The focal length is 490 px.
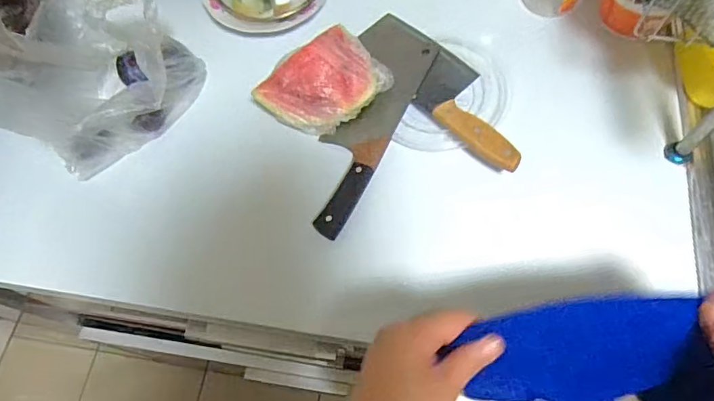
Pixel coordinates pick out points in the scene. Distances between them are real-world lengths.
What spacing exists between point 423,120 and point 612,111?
238 mm

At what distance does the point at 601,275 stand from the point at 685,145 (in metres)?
0.190

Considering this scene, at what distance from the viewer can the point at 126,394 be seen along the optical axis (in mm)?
1257

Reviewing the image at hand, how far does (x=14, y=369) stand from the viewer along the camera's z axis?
1.277 m

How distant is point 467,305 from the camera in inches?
20.29

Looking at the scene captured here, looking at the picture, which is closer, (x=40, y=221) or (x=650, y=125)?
(x=650, y=125)

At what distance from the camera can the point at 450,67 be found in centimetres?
62.7

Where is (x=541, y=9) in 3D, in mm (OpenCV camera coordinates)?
(253, -261, 671)

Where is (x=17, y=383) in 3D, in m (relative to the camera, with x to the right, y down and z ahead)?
(-0.876, 0.473, 1.266)

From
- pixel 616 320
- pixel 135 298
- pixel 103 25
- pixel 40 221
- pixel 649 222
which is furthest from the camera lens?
pixel 135 298

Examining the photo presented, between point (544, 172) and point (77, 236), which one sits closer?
point (544, 172)

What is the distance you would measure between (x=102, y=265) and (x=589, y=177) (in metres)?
0.744

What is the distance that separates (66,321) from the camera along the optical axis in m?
0.886

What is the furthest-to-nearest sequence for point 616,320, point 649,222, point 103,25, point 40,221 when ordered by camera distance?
point 40,221
point 649,222
point 103,25
point 616,320

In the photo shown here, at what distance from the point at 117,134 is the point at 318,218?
0.842ft

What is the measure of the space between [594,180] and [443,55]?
24.3 centimetres

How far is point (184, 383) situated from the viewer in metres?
1.255

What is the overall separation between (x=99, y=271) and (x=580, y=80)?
78.2 centimetres

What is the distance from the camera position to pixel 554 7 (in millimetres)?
665

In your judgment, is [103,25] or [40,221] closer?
[103,25]

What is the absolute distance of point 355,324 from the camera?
0.515 meters

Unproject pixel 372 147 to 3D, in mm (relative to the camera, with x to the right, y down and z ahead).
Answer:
(18, -62, 575)

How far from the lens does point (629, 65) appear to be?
2.035ft
